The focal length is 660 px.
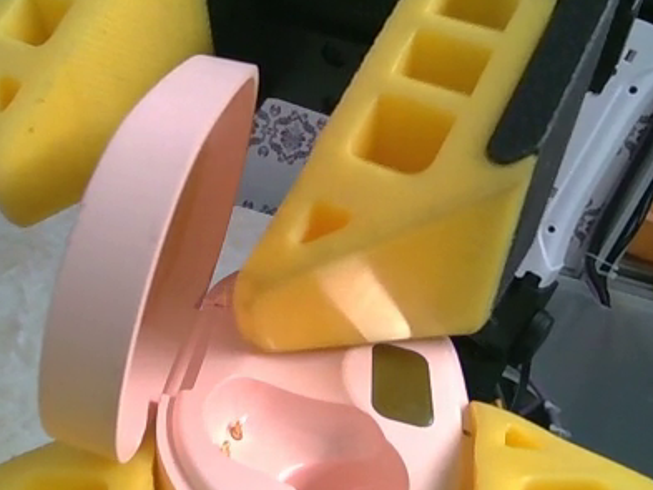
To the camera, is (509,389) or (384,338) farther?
(509,389)

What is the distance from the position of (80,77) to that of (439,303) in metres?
0.065

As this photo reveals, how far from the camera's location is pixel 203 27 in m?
0.128

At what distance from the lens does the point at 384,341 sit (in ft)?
0.311

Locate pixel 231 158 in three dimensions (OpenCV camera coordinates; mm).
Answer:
(-15, -14, 102)

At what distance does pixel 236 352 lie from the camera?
0.087 m

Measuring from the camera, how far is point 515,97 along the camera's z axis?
0.079 meters

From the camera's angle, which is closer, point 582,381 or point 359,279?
point 359,279

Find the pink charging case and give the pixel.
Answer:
(288, 447)

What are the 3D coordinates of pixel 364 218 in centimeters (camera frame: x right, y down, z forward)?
(0.4, -0.3, 7.8)

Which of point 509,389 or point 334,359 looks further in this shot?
point 509,389

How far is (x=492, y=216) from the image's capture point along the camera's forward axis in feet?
0.257

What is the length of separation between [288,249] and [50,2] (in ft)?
0.207

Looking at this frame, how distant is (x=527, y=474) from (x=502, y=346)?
43.7cm

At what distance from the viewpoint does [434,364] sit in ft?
0.306

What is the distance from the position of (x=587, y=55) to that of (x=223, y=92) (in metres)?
0.045

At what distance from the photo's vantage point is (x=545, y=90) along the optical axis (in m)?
0.079

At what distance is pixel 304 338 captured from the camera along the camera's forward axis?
0.086m
